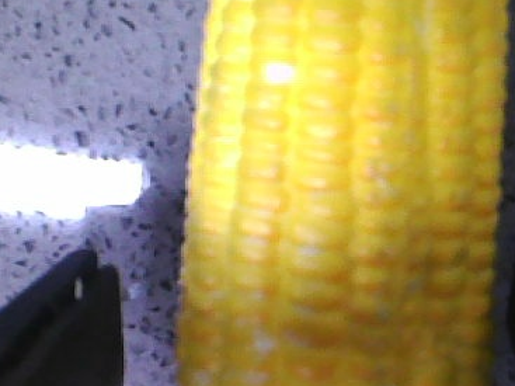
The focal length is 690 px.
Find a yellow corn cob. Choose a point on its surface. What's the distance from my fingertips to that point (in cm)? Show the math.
Where the fingertips would meet: pixel (316, 295), depth ≈ 11.7 cm
Yellow corn cob: pixel (345, 178), depth ≈ 8.8 cm
Forward = object depth - fingertip depth = 8.8 - 11.7 = -2.9 cm
Right of the fingertips ≈ 0.3 cm
Down from the fingertips ≈ -2.3 cm
Straight-line distance = sqrt(forward^2 + right^2 + down^2) = sqrt((-2.9)^2 + 0.3^2 + (-2.3)^2) = 3.7 cm
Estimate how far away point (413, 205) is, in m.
0.089
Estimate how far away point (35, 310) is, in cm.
9.1
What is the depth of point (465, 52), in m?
0.092
